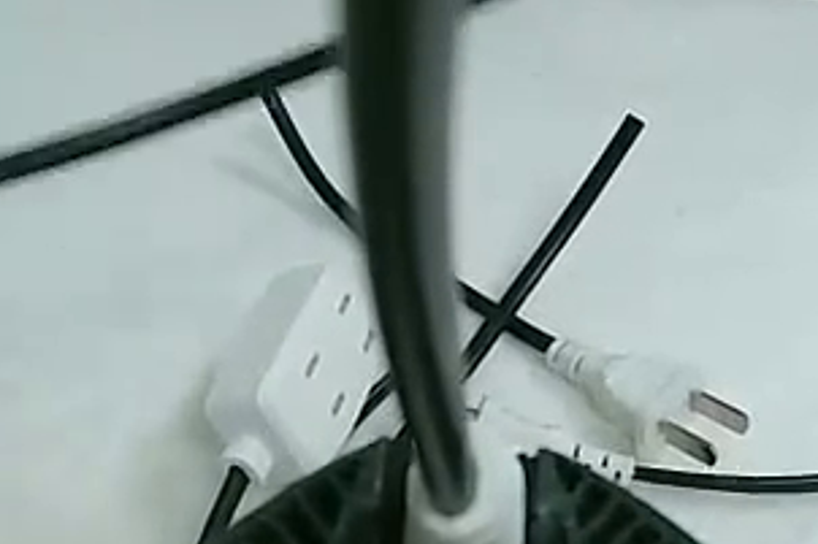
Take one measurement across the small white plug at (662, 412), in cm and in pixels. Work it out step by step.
True size ≈ 4.7 cm
Opposite edges: (573, 341), (717, 456)
Size in the image = √((717 − 573)² + (456 − 341)²) = 184 px
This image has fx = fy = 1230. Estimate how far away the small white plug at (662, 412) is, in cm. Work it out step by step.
Distance = focal length × true size / size in the image = 1230 × 4.7 / 184 = 31.4 cm
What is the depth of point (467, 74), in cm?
41.1
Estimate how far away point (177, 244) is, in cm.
34.8
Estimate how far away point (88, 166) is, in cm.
37.9
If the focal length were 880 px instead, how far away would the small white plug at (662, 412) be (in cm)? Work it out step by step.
Distance = focal length × true size / size in the image = 880 × 4.7 / 184 = 22.5 cm
